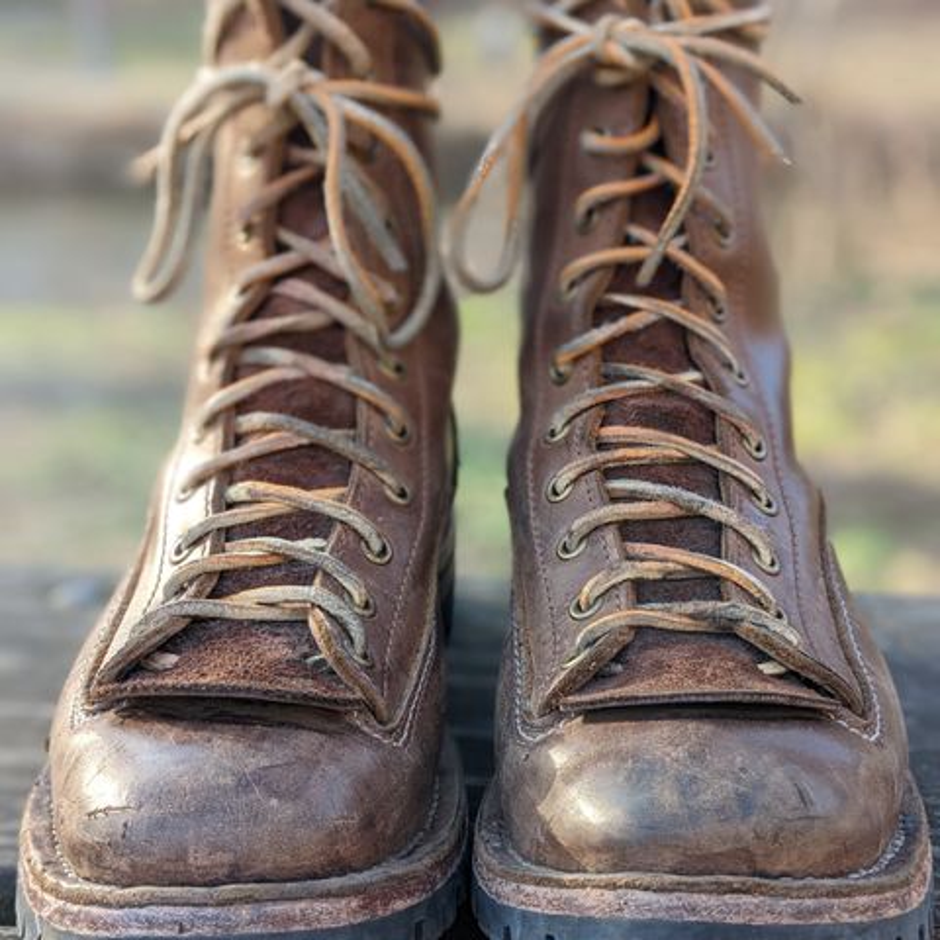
Query: Please tell me how long the boot toe cap at (702, 798) is. Report lengths in cm. Round it.
Result: 10 cm
